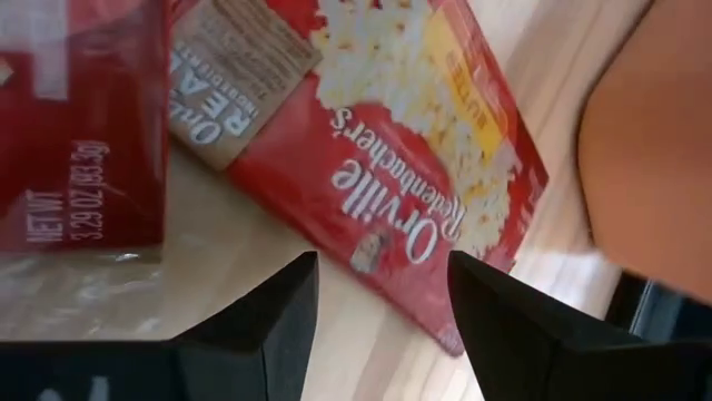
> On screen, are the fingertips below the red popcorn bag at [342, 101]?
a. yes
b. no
a
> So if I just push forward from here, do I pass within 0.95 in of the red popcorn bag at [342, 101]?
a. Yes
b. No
b
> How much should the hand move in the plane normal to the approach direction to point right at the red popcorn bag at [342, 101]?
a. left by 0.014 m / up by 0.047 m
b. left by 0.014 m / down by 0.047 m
a
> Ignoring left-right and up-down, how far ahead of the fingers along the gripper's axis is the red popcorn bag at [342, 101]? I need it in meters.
0.010 m.
